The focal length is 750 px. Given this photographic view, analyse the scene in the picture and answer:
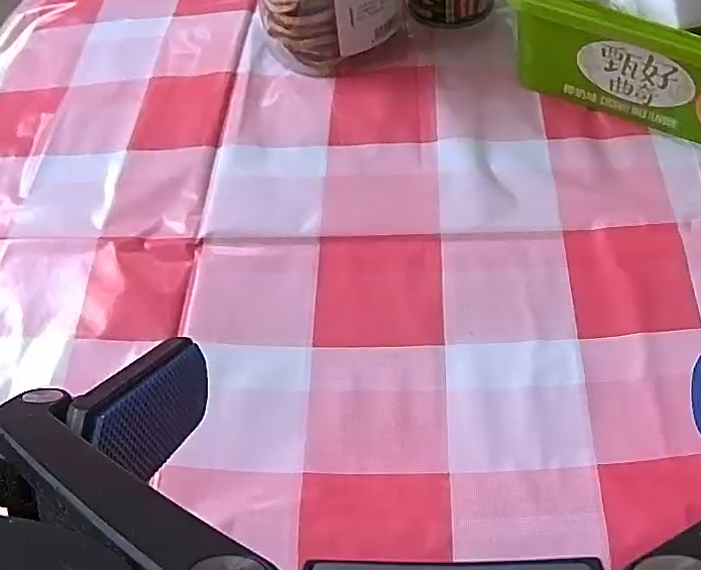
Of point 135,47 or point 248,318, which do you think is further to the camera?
point 135,47

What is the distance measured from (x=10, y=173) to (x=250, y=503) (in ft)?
0.766

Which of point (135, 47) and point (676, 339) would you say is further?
point (135, 47)

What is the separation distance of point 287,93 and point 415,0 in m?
0.095

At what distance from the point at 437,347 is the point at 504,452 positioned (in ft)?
0.172

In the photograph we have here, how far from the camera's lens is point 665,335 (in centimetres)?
29.4

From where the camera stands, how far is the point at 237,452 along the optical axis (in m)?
0.290

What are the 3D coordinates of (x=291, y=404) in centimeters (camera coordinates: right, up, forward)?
(-2.4, -4.8, 29.9)

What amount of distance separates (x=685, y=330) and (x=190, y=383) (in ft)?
0.760

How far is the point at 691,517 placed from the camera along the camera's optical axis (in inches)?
9.91

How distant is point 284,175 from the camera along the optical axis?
364mm

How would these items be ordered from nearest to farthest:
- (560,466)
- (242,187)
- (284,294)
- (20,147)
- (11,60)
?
(560,466) → (284,294) → (242,187) → (20,147) → (11,60)

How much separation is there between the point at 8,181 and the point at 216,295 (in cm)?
15.2

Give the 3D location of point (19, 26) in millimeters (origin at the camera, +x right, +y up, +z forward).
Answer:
(-234, 168, 465)

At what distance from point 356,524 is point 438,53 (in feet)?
0.838

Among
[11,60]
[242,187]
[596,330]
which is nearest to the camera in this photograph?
[596,330]

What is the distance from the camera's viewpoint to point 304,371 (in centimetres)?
30.7

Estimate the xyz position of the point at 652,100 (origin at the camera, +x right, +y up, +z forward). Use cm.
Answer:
(14.6, 8.8, 33.9)

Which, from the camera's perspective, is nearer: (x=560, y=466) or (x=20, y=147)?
(x=560, y=466)

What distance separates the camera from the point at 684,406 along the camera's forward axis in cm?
27.6

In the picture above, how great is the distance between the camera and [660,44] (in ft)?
0.984

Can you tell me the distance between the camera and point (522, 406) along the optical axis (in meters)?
0.287

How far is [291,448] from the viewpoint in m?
0.289
